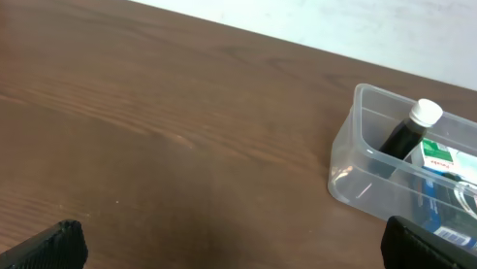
### For grasp planning: is the width of the white cap @ x=428, y=113 less than 20 millimetres?
Options: No | Yes
No

### In which direction, left or right, would the barcode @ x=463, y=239 need to slide to be horizontally centred in this wrist-camera image?
Options: left | right
left

### Starting from the white cap @ x=428, y=113, which way in the image do you go to reach the barcode: up or down?
Options: down | up
down

